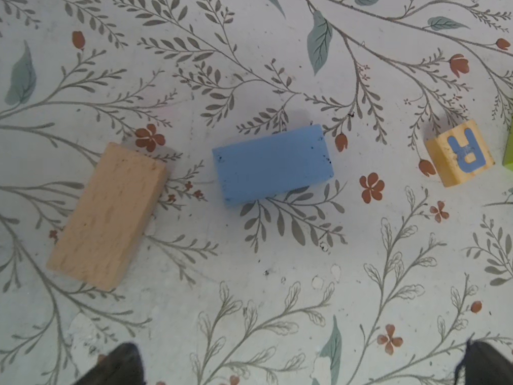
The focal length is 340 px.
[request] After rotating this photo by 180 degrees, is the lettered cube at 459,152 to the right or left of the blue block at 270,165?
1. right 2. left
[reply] 2.
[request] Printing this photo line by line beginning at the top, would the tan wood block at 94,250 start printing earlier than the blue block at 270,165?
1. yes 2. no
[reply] 2.
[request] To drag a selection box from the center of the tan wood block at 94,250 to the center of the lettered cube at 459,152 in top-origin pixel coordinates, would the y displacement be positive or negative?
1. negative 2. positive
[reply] 1.
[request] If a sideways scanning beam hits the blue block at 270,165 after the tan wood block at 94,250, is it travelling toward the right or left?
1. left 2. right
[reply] 2.
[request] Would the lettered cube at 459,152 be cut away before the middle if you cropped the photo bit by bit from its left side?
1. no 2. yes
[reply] 1.
